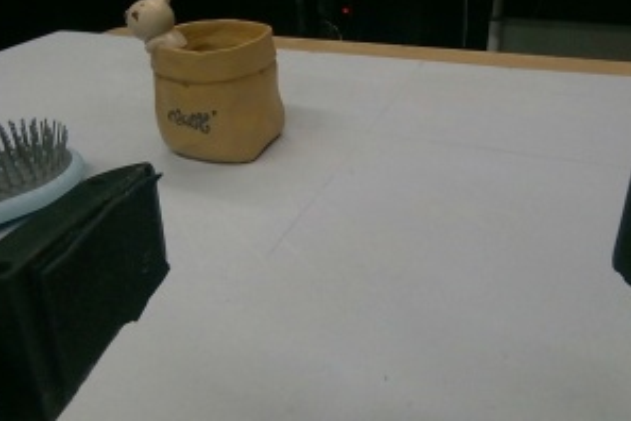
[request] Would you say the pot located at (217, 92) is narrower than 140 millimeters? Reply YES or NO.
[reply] YES
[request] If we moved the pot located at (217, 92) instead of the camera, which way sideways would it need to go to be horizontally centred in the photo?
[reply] Right
